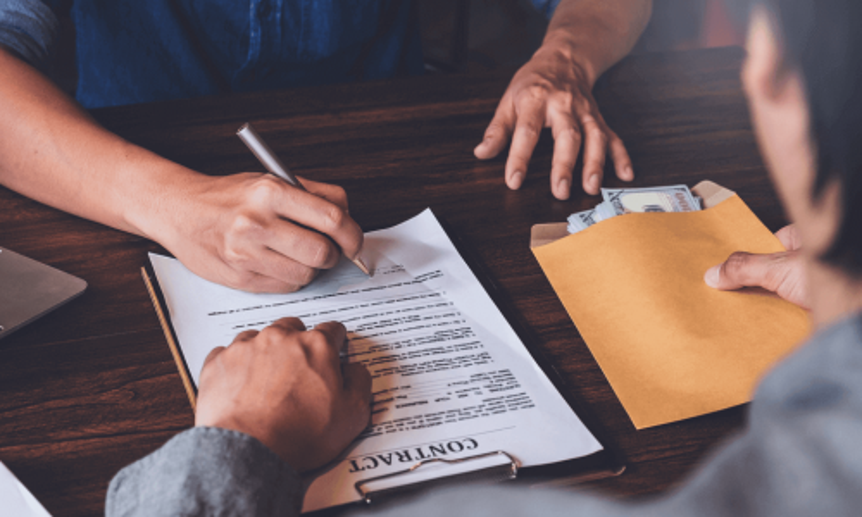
Judging by the image, how wide do you think the contract document at x=406, y=355 is? Answer: approximately 0.215 m
What is the real-world size of the metal clipboard clip at x=440, y=474 at its longest? Answer: approximately 0.105 m
Which is closer to the camera if you compare the clipboard at x=459, y=466 and the brown manila envelope at x=673, y=305? Answer: the clipboard
Would a ruler show the brown manila envelope at x=673, y=305 as wider than 0.07 m? Answer: yes
length the clipboard at x=459, y=466 please Answer: approximately 0.308 m
